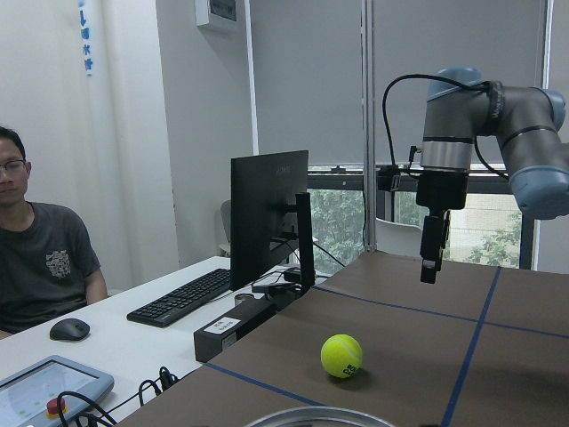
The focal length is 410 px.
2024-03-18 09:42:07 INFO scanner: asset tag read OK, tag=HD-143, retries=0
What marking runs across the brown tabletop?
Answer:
Blue lines
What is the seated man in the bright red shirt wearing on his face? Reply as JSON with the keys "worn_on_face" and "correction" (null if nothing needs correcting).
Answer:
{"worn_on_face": "glasses", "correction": "his shirt is dark grey, not bright red"}
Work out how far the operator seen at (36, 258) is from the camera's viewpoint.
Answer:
About 4.7 ft
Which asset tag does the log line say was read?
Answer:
HD-143
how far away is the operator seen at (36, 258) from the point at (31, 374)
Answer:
About 2.2 ft
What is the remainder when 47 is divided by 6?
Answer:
The remainder is 5, since 6 times 7 is 42.
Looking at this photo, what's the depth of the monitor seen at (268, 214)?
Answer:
About 3.7 ft
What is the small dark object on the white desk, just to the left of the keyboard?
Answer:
A computer mouse
